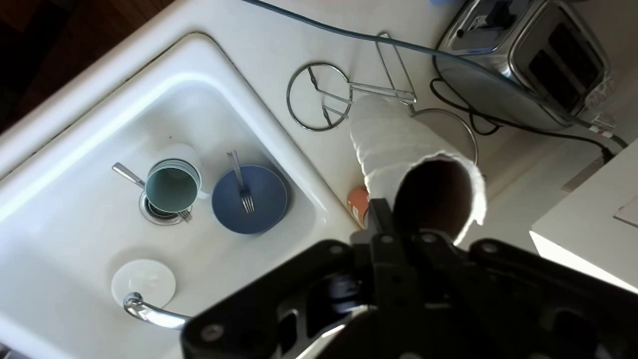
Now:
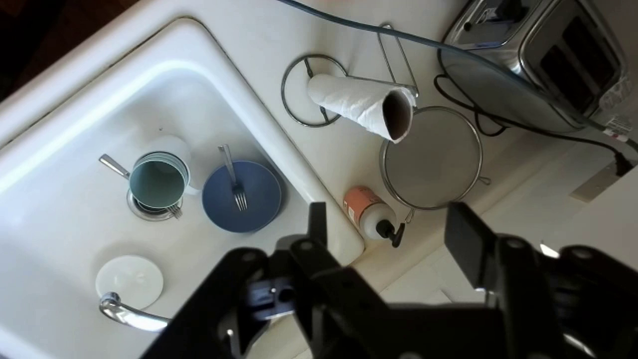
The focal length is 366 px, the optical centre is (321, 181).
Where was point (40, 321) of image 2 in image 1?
[61, 324]
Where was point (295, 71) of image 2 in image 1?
[299, 79]
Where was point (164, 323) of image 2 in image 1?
[183, 320]
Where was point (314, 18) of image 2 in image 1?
[316, 29]
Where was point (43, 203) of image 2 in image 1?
[60, 211]
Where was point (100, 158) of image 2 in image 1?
[113, 167]
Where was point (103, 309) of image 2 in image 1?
[127, 308]
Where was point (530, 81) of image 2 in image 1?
[520, 83]
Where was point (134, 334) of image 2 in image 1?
[152, 331]
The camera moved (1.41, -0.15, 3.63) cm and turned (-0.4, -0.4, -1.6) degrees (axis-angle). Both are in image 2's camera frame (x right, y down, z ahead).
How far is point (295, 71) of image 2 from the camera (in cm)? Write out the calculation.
Match in image 1: (299, 79)
Lens distortion: small
With the camera's turn undone = (299, 79) rotated by (0.4, 0.4, 1.6) degrees = (304, 76)
Shift in x = 304 - 295 = 9 px, too small to triangulate
Depth ≈ 62.8 cm
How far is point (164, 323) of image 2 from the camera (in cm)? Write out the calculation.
Match in image 1: (183, 320)
Lens distortion: small
With the camera's turn undone = (183, 320) rotated by (0.4, 0.4, 1.6) degrees = (182, 313)
Shift in x = 182 - 164 = 18 px
Pixels from centre = 182 - 321 = -139 px
Depth = (focal length * move right - pixels from centre * move ahead) / shift = (366 * 1.41 - (-139) * 3.63) / 18 = (516.06 - (-504.57)) / 18 = 1020.63 / 18 = 56.7 cm
